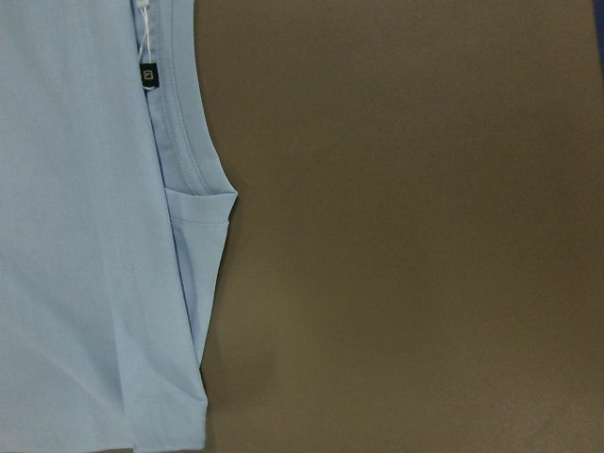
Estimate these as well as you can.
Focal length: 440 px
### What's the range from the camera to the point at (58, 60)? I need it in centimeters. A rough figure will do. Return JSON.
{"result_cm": 28}

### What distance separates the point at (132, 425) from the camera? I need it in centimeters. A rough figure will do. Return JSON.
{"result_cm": 29}

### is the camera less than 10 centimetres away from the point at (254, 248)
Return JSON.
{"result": false}

